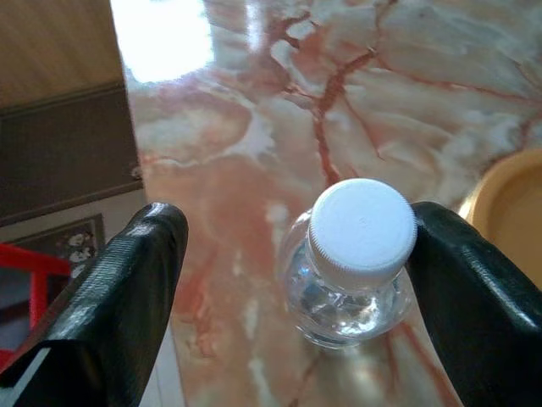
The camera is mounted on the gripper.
The z-distance from the camera to pixel [385, 264] is 8 cm.
In camera coordinates, pixel [380, 354] has a depth of 20 cm.
Pixel [441, 87] appears at a camera distance of 29 cm.
From the viewpoint of this photo, pixel [240, 173] is 26 cm away.
Pixel [148, 371] and pixel [385, 264] sit about 6 cm from each other.
